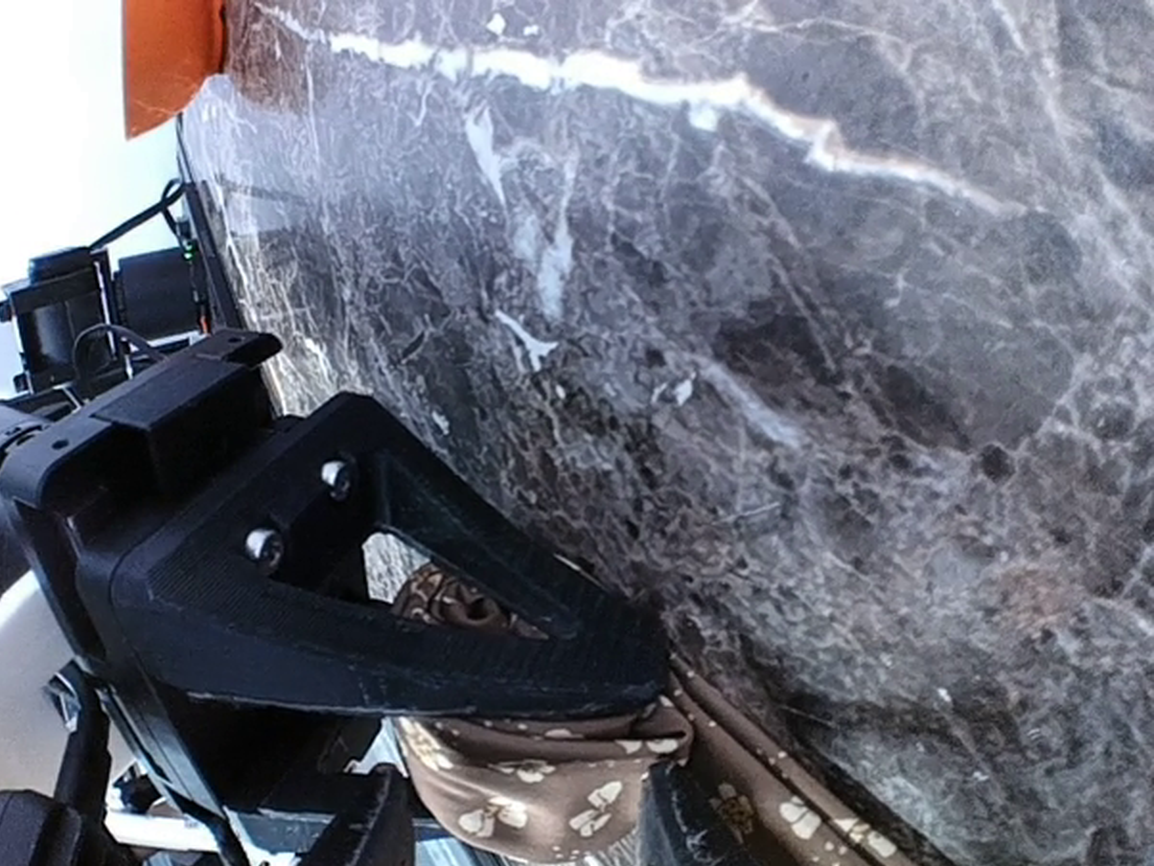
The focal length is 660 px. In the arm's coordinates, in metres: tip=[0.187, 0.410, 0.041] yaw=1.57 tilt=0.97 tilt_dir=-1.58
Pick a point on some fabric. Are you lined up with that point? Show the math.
Fabric: at (526, 790)
Spot straight below the gripper: (525, 794)
Offset right in the picture ≈ -0.001 m
Offset up in the picture ≈ 0.001 m
Picture right, in the arm's axes = (cos(yaw), sin(yaw)) = (cos(1.57), sin(1.57)) = (0.001, 1.000)
Picture up, in the arm's axes = (-sin(yaw), cos(yaw)) = (-1.000, 0.001)
Move = offset right × picture right + offset up × picture up = -0.001 × (0.001, 1.000) + 0.001 × (-1.000, 0.001) = (-0.001, -0.001) m
Goal = tip + move = (0.187, 0.410) + (-0.001, -0.001) = (0.186, 0.409) m
Length of the move = √((-0.001)² + (-0.001)²) = 0.001 m
Lined up (within 0.02 m)? 0.001 < 0.02, so yes
